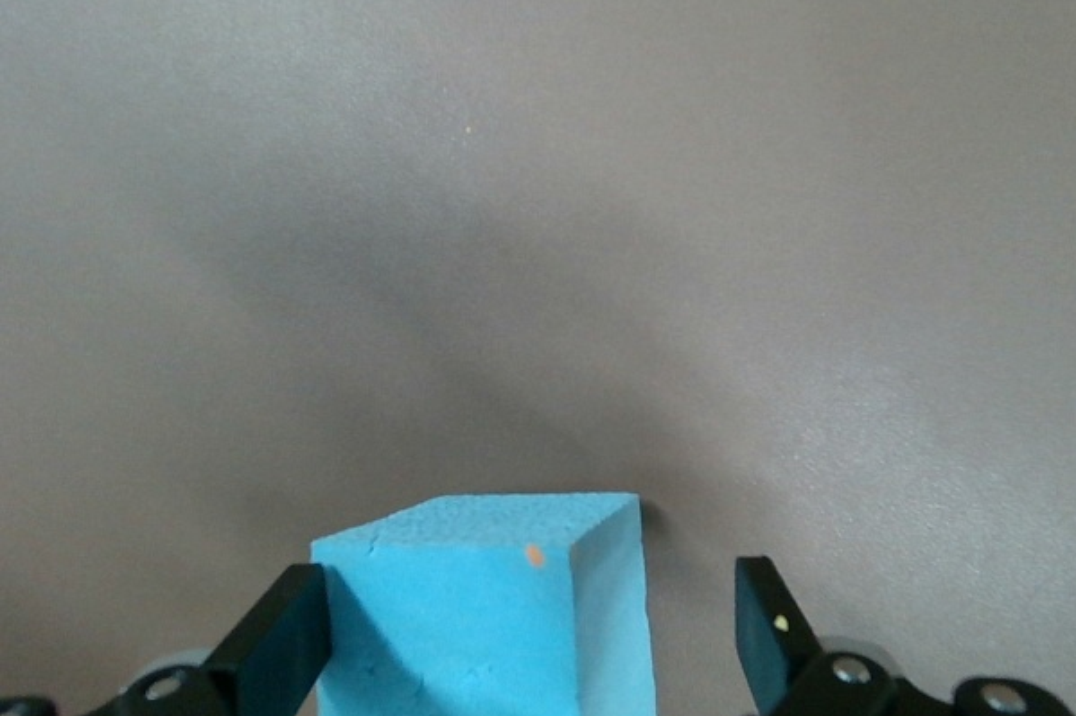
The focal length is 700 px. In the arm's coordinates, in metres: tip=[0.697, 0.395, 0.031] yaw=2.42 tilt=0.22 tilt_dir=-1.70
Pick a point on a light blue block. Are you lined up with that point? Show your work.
Light blue block: pixel (478, 618)
Going straight down, the gripper lands at: (533, 567)
Offset right in the picture: about -0.006 m
Offset up in the picture: about -0.001 m
Picture right, in the arm's axes = (cos(yaw), sin(yaw)) = (cos(2.42), sin(2.42)) = (-0.751, 0.661)
Picture up, in the arm's axes = (-sin(yaw), cos(yaw)) = (-0.661, -0.751)
Move = offset right * picture right + offset up * picture up = -0.006 * (-0.751, 0.661) + (-0.001) * (-0.661, -0.751) = (0.005, -0.003) m
New position = tip + move = (0.697, 0.395) + (0.005, -0.003) = (0.702, 0.392) m
Length of the move = sqrt(0.005^2 + (-0.003)^2) = 0.006 m
Lined up (within 0.02 m)? 0.006 < 0.02, so yes
